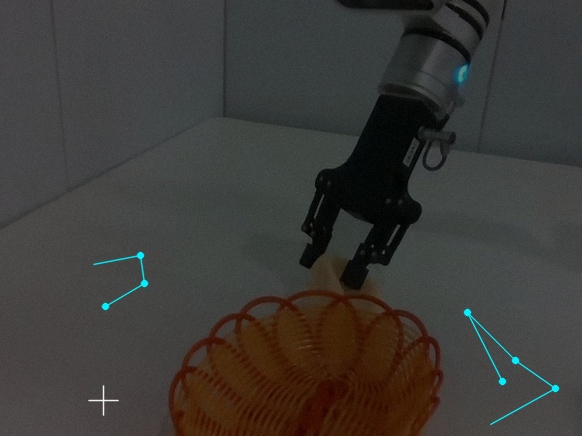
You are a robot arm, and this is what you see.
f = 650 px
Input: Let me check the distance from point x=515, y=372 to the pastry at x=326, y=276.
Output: 14.7 cm
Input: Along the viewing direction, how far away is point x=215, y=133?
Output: 90.5 cm
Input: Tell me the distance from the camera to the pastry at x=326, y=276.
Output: 48.4 cm
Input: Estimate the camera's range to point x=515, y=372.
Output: 44.4 cm
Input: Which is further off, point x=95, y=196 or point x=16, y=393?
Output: Point x=95, y=196
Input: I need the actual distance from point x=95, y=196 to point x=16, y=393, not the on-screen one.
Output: 30.5 cm
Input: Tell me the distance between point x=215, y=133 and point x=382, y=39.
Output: 25.8 cm
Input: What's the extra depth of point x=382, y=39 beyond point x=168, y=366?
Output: 44.6 cm
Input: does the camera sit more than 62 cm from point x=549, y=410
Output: No
